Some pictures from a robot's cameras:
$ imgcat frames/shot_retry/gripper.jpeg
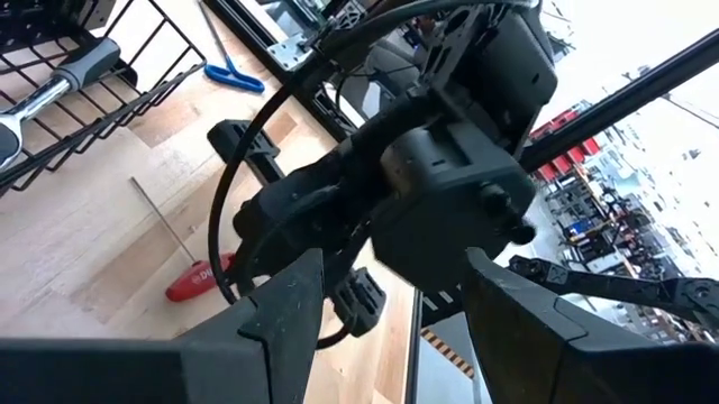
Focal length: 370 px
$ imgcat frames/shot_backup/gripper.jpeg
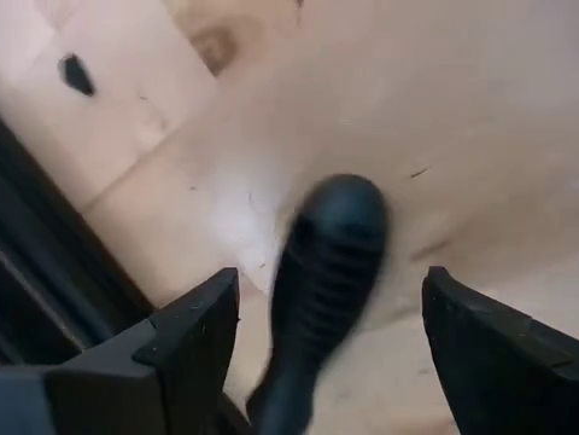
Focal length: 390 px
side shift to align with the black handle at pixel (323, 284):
0.2 cm left
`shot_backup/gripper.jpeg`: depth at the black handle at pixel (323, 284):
11.2 cm
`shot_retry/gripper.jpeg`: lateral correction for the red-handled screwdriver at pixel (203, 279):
14.9 cm left
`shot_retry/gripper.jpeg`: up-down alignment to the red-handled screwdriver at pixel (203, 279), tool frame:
11.2 cm down
